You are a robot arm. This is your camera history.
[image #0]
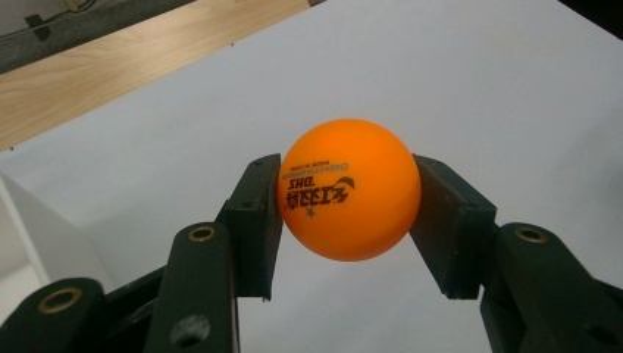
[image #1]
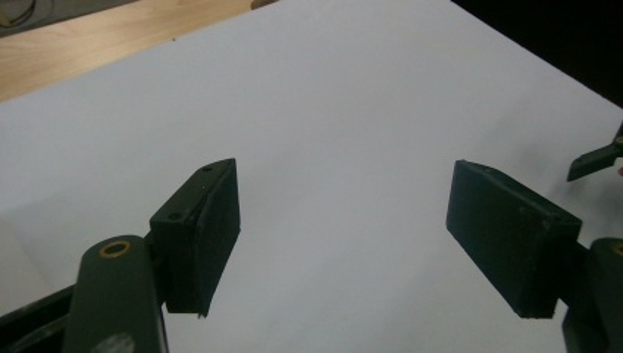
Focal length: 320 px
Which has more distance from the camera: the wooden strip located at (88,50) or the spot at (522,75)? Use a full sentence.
Depth comparison of the spot at (522,75) and the wooden strip located at (88,50): the farther is the spot at (522,75).
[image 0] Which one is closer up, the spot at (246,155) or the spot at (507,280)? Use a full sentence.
Measured from the camera, the closer of the spot at (246,155) and the spot at (507,280) is the spot at (507,280).
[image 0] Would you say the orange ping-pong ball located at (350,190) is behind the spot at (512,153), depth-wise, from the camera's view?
no
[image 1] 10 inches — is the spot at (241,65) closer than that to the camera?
no
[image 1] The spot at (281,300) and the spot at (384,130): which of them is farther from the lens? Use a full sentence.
Comparing the spot at (384,130) and the spot at (281,300), the more distant object is the spot at (384,130).
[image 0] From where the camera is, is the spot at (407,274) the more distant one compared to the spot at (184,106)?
no
